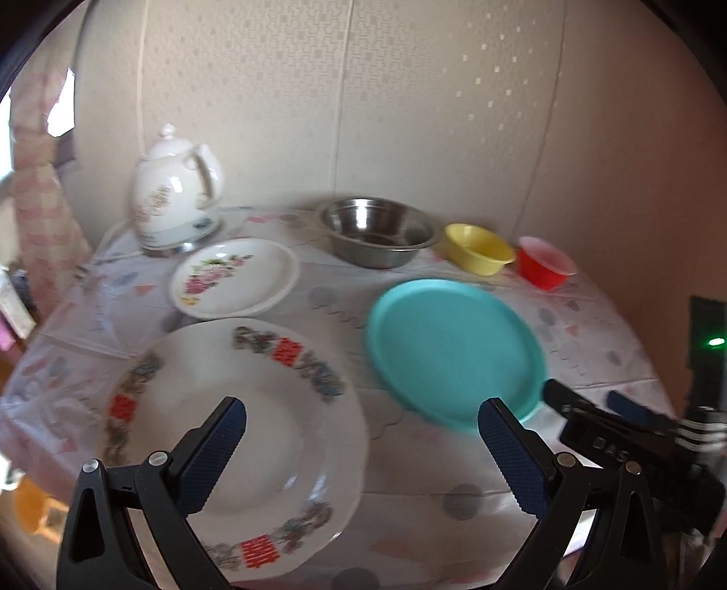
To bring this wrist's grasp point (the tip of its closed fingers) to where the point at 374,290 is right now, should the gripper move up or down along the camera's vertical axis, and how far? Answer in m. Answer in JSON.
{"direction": "up", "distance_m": 0.066}

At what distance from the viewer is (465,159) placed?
42.4 centimetres

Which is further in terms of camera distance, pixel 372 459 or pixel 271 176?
pixel 271 176

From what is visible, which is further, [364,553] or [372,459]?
[372,459]

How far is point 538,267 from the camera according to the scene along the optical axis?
36.7 centimetres

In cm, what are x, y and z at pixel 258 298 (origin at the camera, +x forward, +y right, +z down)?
(29.3, -11.3, -2.1)

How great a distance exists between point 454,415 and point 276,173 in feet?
1.535

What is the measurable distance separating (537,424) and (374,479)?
16.5cm

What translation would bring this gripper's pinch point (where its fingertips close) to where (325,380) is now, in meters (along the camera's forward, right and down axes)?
(0.063, -0.025, 0.010)

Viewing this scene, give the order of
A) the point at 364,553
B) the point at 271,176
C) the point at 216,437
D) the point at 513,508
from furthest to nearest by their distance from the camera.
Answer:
the point at 271,176
the point at 513,508
the point at 364,553
the point at 216,437

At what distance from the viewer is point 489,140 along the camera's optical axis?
39.5 cm

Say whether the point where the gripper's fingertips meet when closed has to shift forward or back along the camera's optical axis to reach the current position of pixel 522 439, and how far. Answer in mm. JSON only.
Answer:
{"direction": "back", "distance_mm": 59}

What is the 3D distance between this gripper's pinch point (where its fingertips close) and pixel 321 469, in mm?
68

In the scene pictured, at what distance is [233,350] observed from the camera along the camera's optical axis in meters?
0.210

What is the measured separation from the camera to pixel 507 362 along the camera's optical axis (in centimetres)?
26.6

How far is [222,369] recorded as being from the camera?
0.207 metres

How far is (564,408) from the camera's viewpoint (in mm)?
134

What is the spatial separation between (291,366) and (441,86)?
48.0 centimetres

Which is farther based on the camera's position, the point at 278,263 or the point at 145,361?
the point at 278,263

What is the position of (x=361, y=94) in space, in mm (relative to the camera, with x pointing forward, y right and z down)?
(348, 1, -363)

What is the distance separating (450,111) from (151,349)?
532 mm

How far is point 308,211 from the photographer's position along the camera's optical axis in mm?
486

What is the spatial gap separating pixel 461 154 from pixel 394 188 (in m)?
0.144

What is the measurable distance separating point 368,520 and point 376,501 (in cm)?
1.5

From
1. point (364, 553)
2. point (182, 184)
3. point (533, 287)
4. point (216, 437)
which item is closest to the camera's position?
point (216, 437)

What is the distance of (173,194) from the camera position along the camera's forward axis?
0.295 meters

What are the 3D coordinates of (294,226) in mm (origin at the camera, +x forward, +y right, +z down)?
(433, -110, -148)
